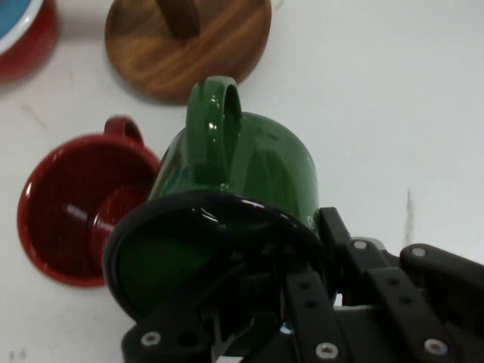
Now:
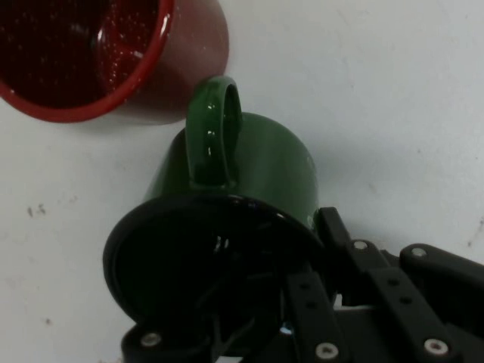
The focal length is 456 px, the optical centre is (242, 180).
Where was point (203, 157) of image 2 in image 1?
moved
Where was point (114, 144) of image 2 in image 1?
[96, 302]
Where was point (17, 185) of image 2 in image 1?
[4, 335]
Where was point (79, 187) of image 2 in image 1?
[61, 337]
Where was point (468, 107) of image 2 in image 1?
hidden
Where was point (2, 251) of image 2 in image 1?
out of view
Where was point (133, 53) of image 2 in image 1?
hidden
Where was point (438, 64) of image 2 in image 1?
hidden
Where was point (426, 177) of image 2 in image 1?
hidden
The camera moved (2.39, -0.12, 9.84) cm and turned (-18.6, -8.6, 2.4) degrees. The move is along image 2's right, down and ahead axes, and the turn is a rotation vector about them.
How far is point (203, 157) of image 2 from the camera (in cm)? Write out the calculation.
In image 1: it moved, so can't triangulate
Depth by eye ≈ 14.1 cm
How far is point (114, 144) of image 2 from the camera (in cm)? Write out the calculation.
In image 1: (96, 302)
Lens distortion: small
Corrected for the turn = (96, 302) rotated by (18.6, 8.6, -2.4) degrees = (174, 154)
Parallax in x = 174 − 114 = 60 px
Pixels from centre = 174 − 242 = -68 px
Depth = (focal length × move right − pixels from centre × move ahead) / parallax = (456 × 2.39 − (-68) × 9.84) / 60 = (1089.84 − (-669.12)) / 60 = 1758.96 / 60 = 29.3 cm
